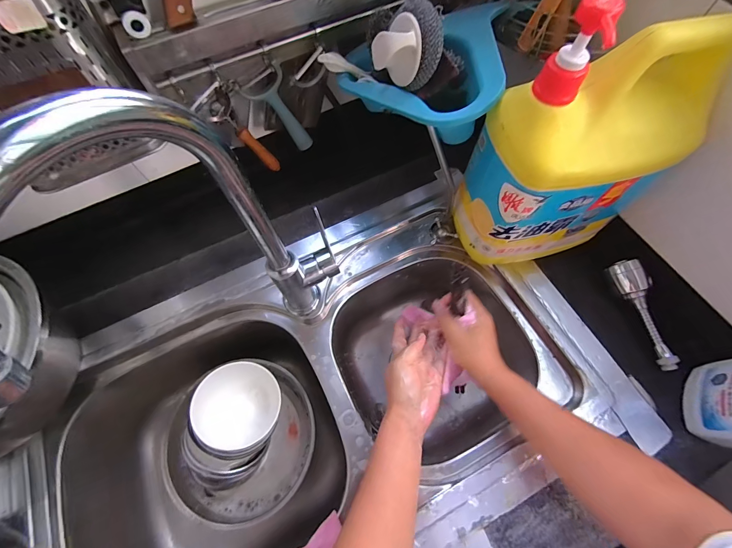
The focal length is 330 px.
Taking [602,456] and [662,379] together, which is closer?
[602,456]

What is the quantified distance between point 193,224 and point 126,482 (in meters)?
0.448

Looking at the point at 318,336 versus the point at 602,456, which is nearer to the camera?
the point at 602,456

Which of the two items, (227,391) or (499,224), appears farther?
(227,391)

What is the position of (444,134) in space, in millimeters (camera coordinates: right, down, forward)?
(95, -168, 395)

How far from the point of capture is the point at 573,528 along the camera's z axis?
38.2 cm

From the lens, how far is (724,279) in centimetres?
40.5

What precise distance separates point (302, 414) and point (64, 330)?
36.7 cm

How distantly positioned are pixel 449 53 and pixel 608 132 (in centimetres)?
19.8

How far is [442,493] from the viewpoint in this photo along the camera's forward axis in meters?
0.395

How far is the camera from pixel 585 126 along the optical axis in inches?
12.04

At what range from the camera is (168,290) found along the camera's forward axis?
512 mm

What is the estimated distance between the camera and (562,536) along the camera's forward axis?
1.242 ft

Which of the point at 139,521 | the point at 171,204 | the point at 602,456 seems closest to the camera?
the point at 602,456

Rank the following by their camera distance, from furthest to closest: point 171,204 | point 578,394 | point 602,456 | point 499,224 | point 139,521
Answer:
point 171,204 > point 139,521 > point 578,394 > point 499,224 > point 602,456

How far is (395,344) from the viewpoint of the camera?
1.505 feet

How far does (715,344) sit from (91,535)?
0.863 meters

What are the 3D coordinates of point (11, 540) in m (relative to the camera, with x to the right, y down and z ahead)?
(-0.373, 0.281, 0.348)

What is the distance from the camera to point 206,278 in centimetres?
52.2

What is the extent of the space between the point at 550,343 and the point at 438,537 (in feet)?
0.951

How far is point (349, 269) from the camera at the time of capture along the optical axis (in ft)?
1.724

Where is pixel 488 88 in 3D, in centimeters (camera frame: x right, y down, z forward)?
(12.9, -19.6, 34.7)

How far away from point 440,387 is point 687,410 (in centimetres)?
32.0
